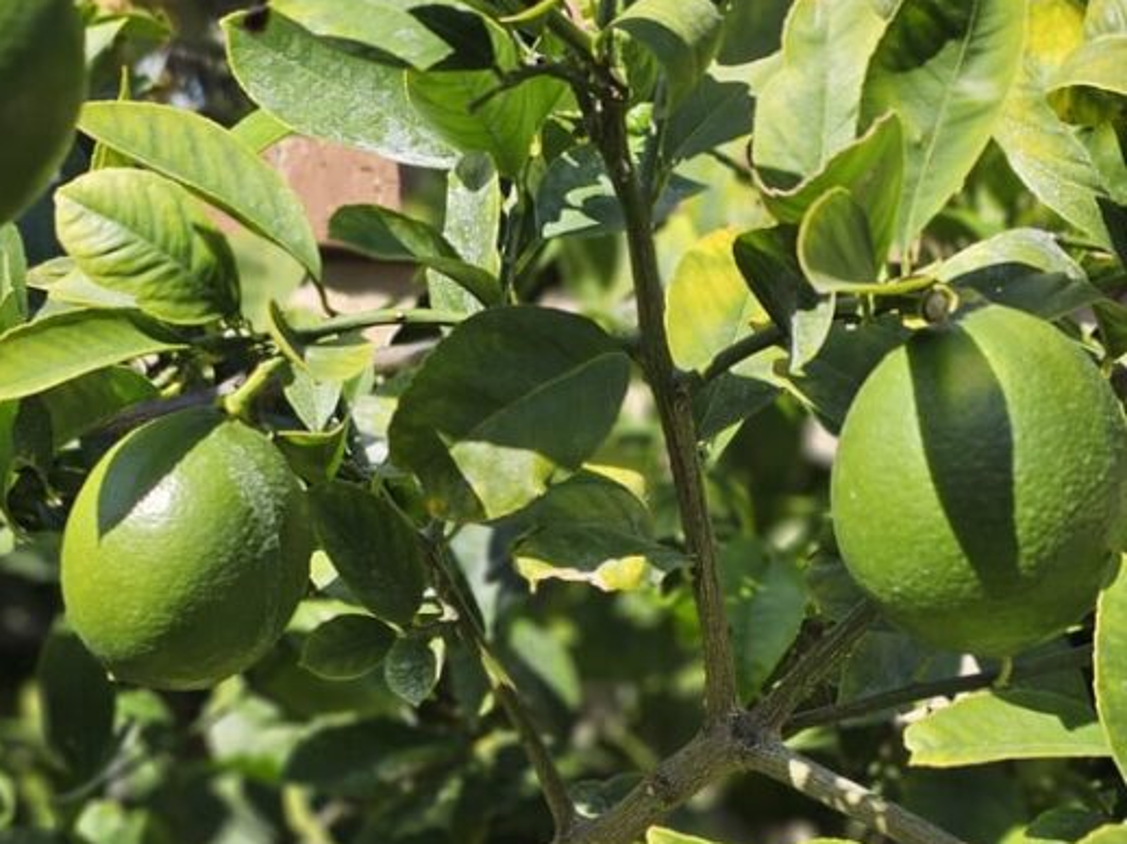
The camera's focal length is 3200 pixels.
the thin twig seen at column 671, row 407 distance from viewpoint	74 cm.
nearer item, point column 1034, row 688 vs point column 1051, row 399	Point column 1051, row 399.
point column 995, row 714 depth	75 cm.
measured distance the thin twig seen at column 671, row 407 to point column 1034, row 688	12 cm.
